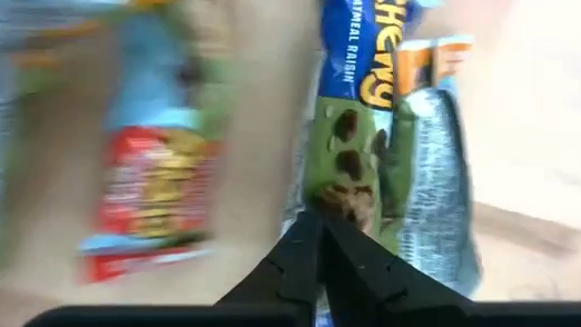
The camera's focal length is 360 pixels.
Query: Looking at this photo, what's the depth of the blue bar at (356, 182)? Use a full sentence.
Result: The camera sees the blue bar at (356, 182) at a depth of 10.6 centimeters.
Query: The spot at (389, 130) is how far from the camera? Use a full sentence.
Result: The camera is separated from the spot at (389, 130) by 11.1 centimeters.
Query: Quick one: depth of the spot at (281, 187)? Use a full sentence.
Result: The depth at the spot at (281, 187) is 13.0 centimeters.
